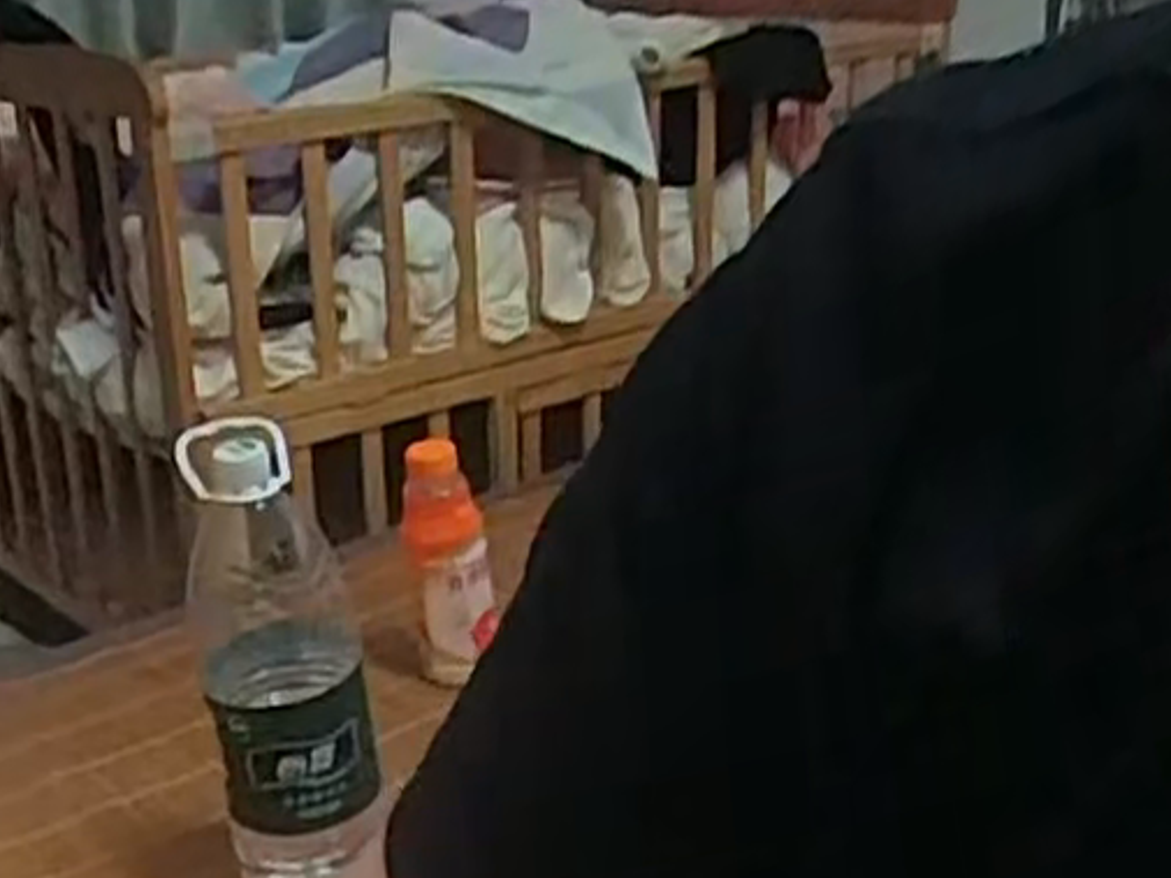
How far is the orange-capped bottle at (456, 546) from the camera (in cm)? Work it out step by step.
Opposite edges: (427, 436), (467, 679)
Physical size ≈ 20.4 cm
Size in the image = sqrt((467 - 427)^2 + (679 - 436)^2) = 246 px
Focal length ≈ 1560 px
Depth = focal length * physical size / size in the image = 1560 * 20.4 / 246 = 129.4 cm
